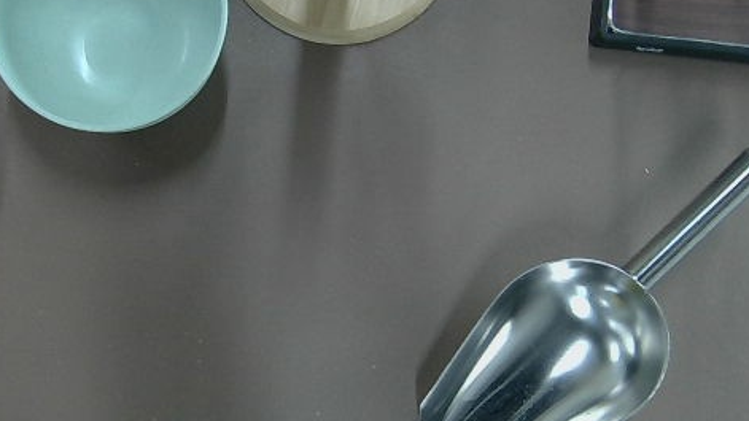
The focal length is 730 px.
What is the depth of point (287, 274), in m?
0.45
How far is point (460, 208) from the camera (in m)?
0.45
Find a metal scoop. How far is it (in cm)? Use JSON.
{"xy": [563, 358], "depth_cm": 41.4}
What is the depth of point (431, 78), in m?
0.45
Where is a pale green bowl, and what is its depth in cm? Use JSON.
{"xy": [104, 13], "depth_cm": 45.1}
